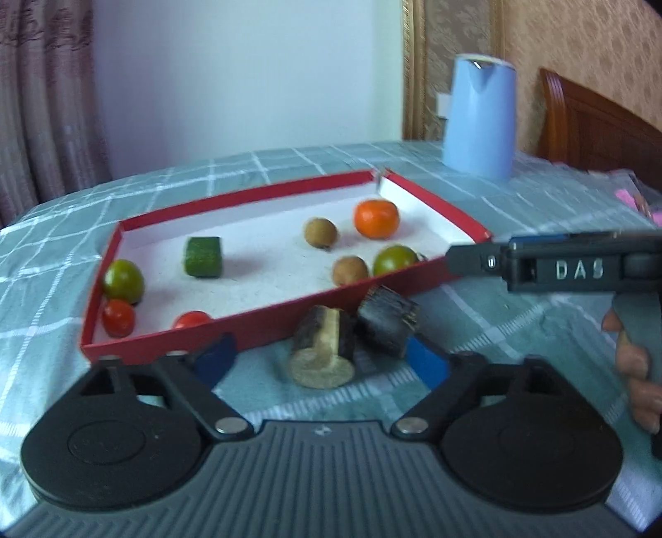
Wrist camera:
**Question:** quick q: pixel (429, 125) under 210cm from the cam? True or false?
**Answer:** true

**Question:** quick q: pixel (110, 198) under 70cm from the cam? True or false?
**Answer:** true

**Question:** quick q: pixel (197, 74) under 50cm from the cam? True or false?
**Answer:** false

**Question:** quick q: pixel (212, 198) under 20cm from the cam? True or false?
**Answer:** false

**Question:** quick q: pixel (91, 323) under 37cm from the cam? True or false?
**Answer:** true

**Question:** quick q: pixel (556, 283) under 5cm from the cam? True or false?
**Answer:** false

